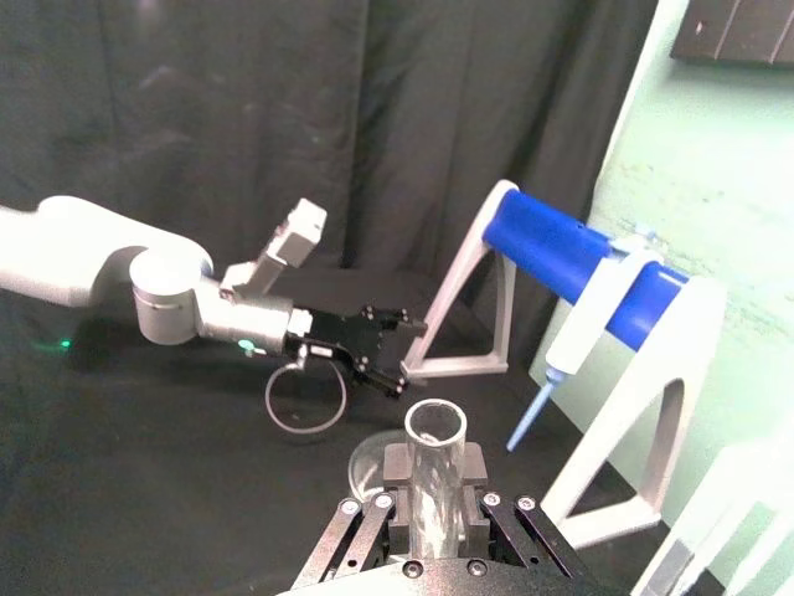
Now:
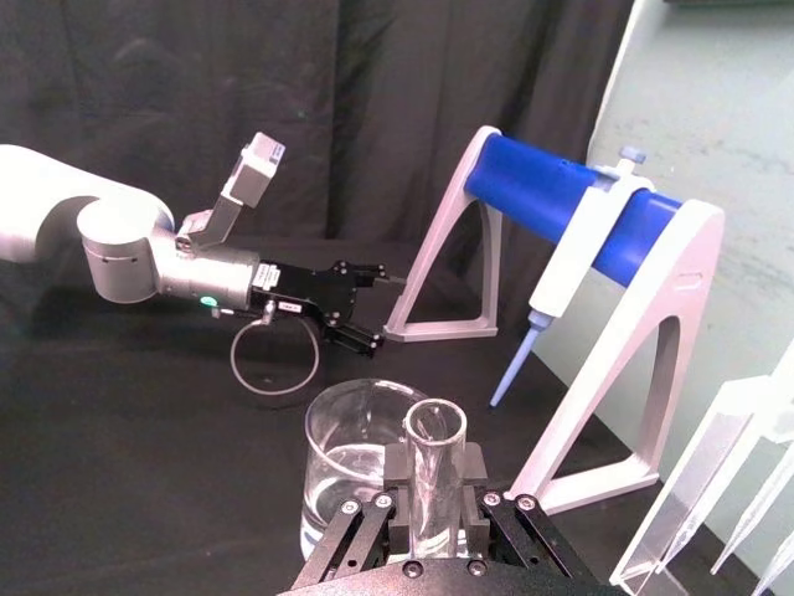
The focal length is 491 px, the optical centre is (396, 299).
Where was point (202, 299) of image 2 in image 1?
[240, 343]
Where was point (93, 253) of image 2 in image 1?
[143, 301]
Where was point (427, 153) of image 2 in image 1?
[441, 189]
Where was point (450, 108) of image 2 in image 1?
[465, 148]
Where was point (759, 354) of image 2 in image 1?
[757, 395]
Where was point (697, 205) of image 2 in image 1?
[702, 281]
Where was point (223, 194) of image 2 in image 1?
[269, 253]
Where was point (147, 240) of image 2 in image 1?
[193, 290]
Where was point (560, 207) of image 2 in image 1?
[574, 269]
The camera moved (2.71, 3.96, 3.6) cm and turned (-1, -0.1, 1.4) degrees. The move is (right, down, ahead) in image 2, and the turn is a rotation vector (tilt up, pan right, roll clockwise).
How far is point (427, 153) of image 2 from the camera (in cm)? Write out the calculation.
Match in image 1: (441, 189)
Lens distortion: small
Corrected for the turn = (441, 189) rotated by (1, 0.1, -1.4) degrees = (439, 179)
Parallax in y = 179 - 153 = 26 px
Pixels from centre = 179 - 299 = -120 px
Depth = (focal length · move down - pixels from centre · move ahead) / parallax = (491 · 3.96 - (-120) · 3.6) / 26 = (1944.36 - (-432)) / 26 = 2376.36 / 26 = 91.4 cm
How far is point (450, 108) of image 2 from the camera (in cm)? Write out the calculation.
Match in image 1: (465, 148)
Lens distortion: small
Corrected for the turn = (465, 148) rotated by (1, 0.1, -1.4) degrees = (462, 137)
Parallax in y = 137 - 108 = 29 px
Pixels from centre = 137 - 299 = -162 px
Depth = (focal length · move down - pixels from centre · move ahead) / parallax = (491 · 3.96 - (-162) · 3.6) / 29 = (1944.36 - (-583.2)) / 29 = 2527.56 / 29 = 87.2 cm
